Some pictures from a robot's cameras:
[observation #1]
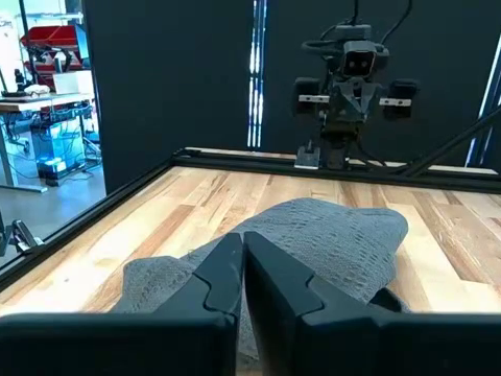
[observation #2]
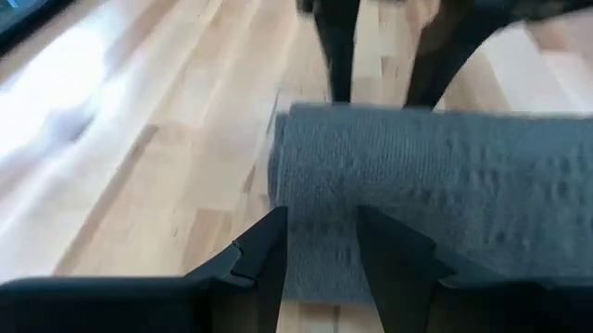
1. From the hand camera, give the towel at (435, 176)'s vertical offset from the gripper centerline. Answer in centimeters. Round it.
up: 2 cm
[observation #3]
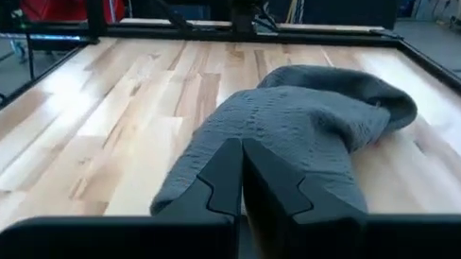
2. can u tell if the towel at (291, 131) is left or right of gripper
right
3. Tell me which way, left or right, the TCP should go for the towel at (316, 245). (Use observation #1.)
right
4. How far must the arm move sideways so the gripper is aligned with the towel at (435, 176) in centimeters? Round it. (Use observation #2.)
right: 3 cm
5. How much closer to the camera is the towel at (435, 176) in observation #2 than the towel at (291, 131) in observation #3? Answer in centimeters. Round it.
17 cm
